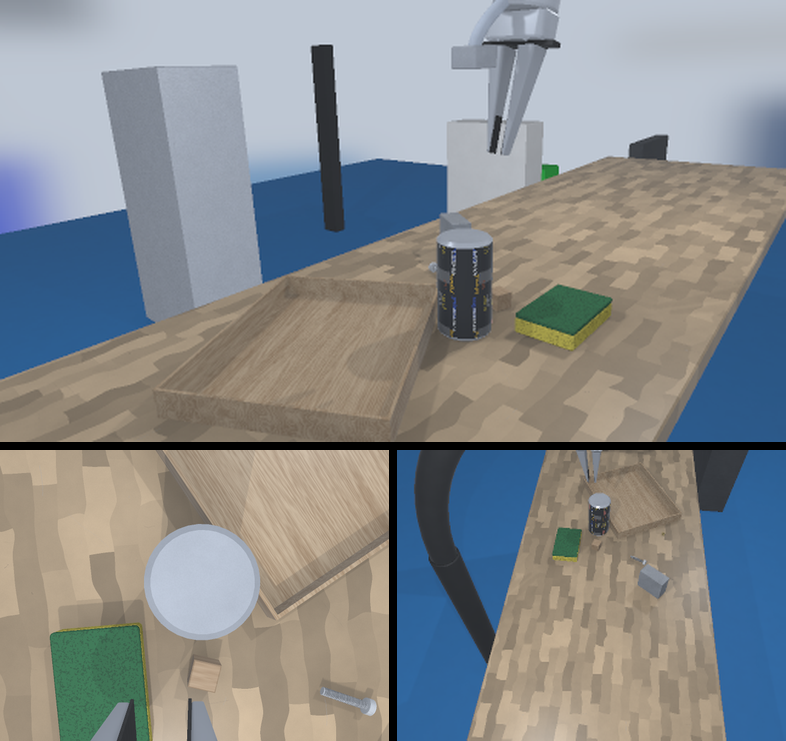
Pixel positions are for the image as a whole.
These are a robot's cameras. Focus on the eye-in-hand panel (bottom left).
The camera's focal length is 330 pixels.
Question: Need depth of the bolt at (363, 704) from the camera.
Answer: I'd estimate 30.6 cm.

Question: What depth would a depth sensor at the camera report for the sponge at (99, 678)?
Answer: The depth is 28.1 cm.

Question: how far away is the block at (204, 673) from the camera in this shot
Answer: The camera is 28.5 cm from the block at (204, 673).

Question: Tell me the distance from the camera to the can at (202, 581).
Answer: Approximately 18.5 cm.

Question: Tell me the distance from the viewpoint to the point at (50, 512).
Answer: Looks like 29.9 cm.

Question: Estimate depth: the point at (67, 633).
Answer: Close to 27.8 cm.

